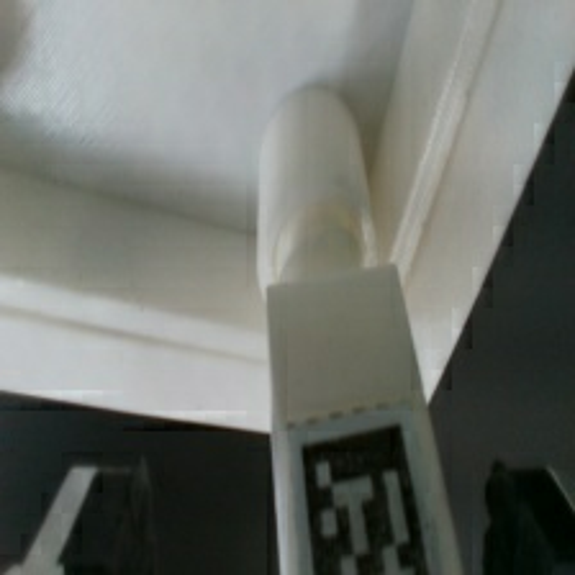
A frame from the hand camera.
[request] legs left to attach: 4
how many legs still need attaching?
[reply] there are 4 legs left to attach.
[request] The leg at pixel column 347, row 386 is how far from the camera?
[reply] Roughly 8.3 cm from the viewpoint.
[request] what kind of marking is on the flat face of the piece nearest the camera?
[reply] a black and white square-patterned tag
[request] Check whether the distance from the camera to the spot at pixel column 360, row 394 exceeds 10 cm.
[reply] Nope
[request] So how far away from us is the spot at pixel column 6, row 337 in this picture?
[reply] 12.0 cm or so.
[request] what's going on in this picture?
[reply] a white post-like part with a printed tag on it is at the inside corner of a larger white panel with raised edges, with a dark surface around it.
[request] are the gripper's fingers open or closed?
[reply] open
